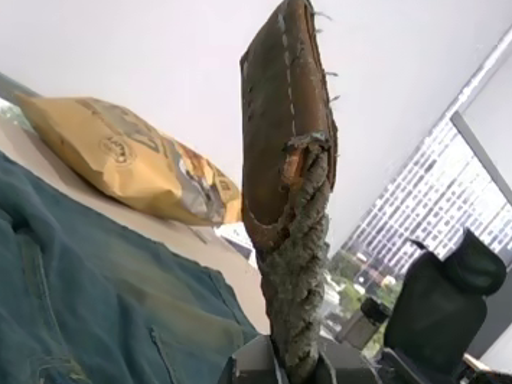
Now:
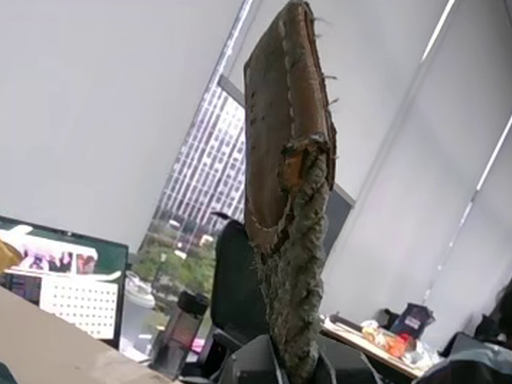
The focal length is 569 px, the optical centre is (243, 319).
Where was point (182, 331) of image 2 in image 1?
[355, 336]
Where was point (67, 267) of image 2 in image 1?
hidden
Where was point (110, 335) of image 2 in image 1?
hidden
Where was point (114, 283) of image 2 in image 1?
hidden
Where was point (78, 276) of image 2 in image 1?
hidden
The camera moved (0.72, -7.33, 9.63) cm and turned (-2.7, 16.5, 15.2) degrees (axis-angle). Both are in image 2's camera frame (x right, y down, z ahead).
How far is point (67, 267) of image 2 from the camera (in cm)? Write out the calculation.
Same point in image 1: hidden, so can't triangulate
Depth by eye ≈ 101.1 cm
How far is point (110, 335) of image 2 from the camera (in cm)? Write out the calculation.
Same point in image 1: hidden, so can't triangulate
Depth by eye ≈ 112.8 cm
